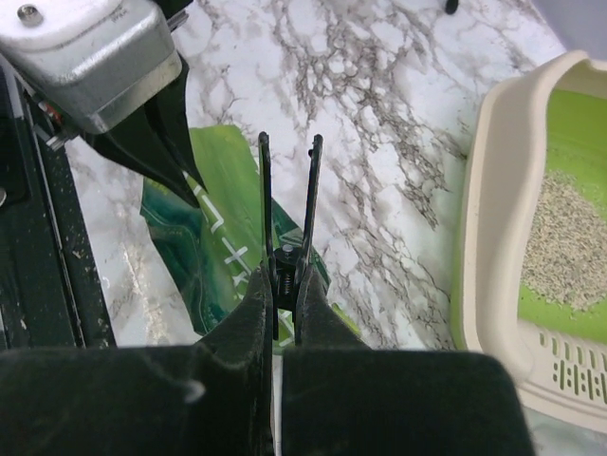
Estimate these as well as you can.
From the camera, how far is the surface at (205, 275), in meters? 0.289m
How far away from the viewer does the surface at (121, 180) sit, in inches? 17.1in
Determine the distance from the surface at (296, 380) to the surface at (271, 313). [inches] 2.7in
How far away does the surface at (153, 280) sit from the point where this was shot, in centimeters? 40.4cm
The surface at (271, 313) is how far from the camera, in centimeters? 10.1cm
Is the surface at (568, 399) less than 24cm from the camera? No
